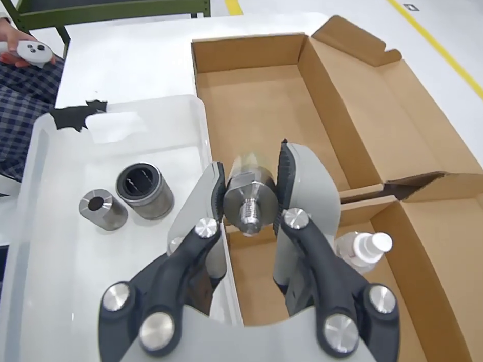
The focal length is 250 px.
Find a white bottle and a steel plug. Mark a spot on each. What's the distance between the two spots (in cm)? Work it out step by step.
White bottle: pixel (364, 250), depth ~ 20.4 cm
Steel plug: pixel (101, 209), depth ~ 28.2 cm
Offset in the image plane ~ 27.4 cm
Depth offset = 28.2 - 20.4 = 7.8 cm
Distance = sqrt(offset in the image plane**2 + depth offset**2) = sqrt(27.4**2 + 7.8**2) = 28.5 cm
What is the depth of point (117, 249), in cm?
30.9
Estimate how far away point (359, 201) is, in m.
0.288
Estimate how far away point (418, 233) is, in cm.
27.4
